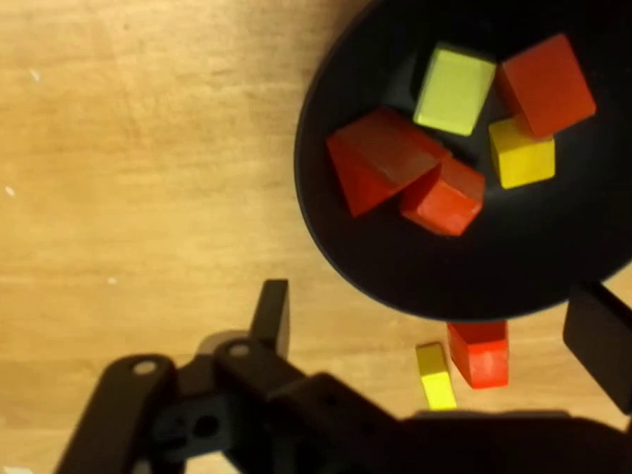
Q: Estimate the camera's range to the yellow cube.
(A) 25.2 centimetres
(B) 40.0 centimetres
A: A
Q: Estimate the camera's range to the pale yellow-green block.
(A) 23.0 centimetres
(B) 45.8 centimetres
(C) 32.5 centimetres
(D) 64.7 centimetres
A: A
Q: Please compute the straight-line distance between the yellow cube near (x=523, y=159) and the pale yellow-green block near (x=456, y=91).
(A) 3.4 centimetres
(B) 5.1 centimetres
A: B
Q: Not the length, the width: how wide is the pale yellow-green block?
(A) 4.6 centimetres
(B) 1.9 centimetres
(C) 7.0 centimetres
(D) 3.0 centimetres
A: D
